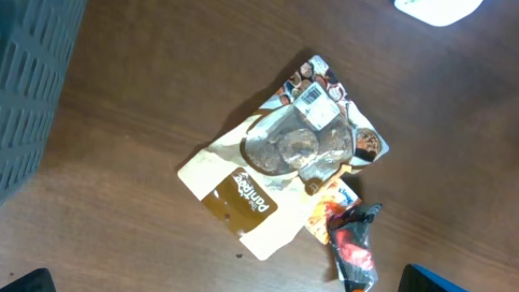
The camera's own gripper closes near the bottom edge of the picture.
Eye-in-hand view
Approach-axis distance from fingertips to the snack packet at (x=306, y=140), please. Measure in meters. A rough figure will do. 0.33
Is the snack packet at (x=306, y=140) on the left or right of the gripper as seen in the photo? right
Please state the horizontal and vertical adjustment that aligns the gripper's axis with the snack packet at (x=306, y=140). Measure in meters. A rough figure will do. right: 0.09, down: 0.09
